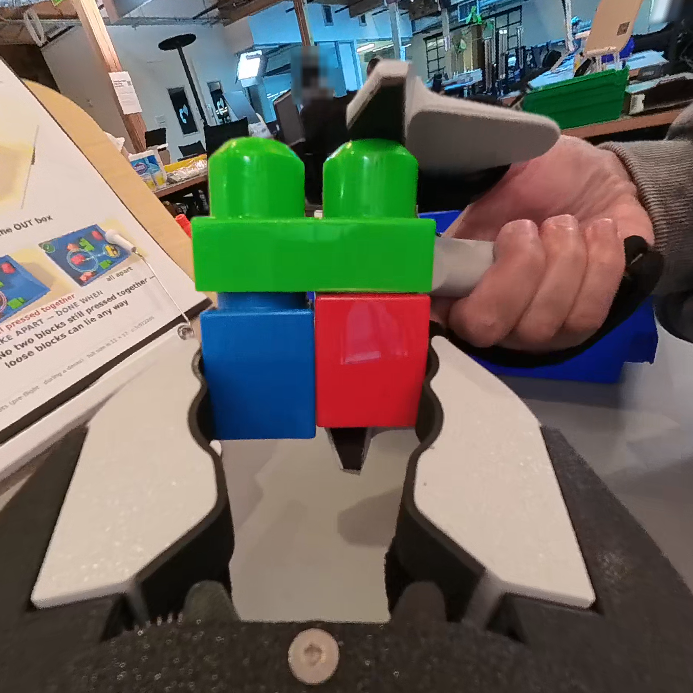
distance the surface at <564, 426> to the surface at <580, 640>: 30.0 cm
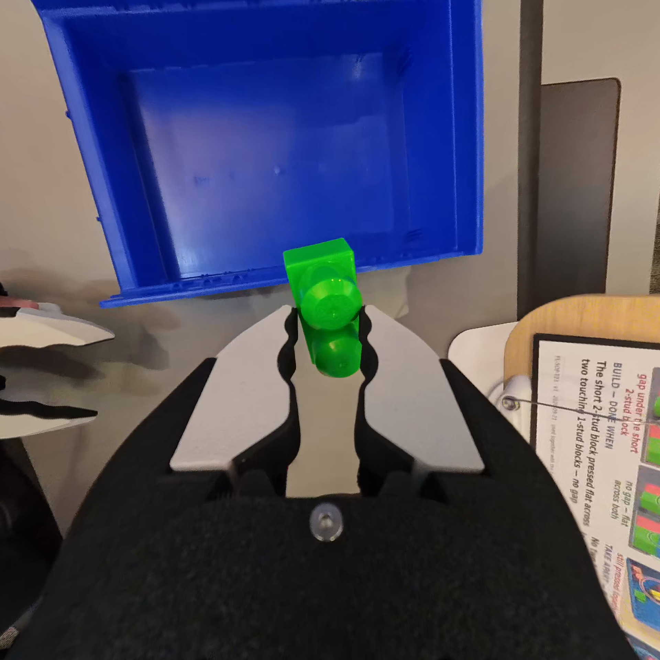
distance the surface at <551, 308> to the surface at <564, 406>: 6.9 cm
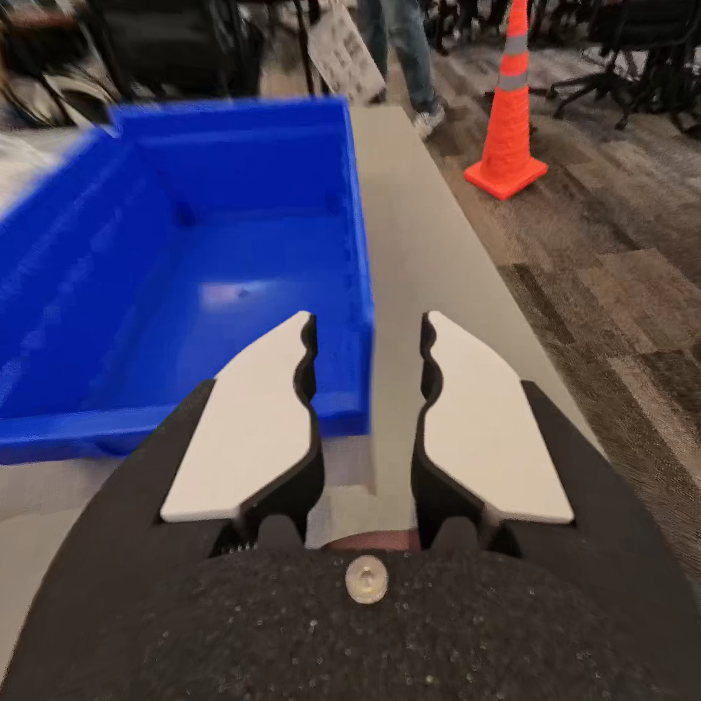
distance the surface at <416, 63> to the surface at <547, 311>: 166.7 cm
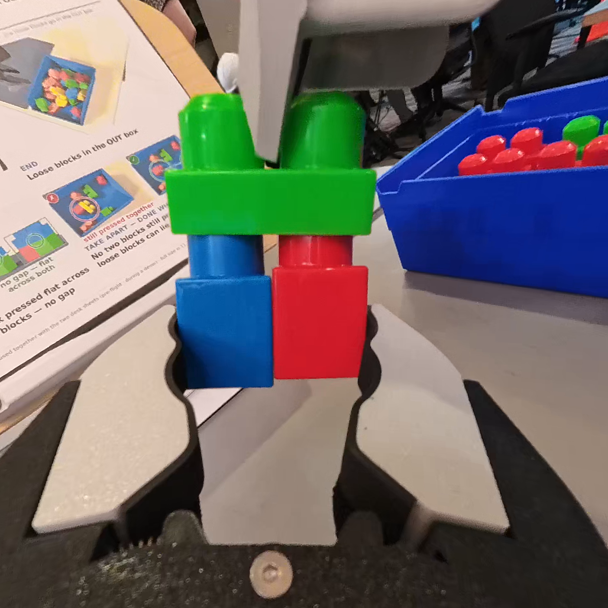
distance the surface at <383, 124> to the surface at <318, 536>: 438.8 cm
